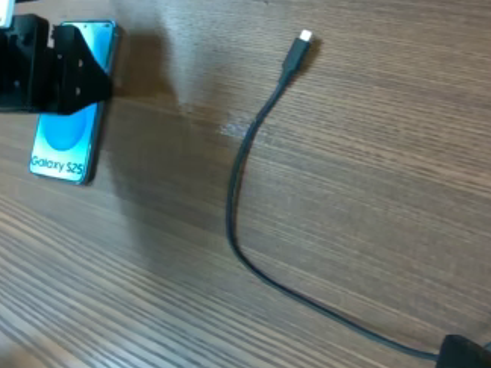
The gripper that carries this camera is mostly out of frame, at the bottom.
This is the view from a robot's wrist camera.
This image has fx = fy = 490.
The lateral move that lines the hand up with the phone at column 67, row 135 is 11.7 cm to the left.
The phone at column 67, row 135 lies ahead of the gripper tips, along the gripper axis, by 33.4 cm.
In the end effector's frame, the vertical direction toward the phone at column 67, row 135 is down.
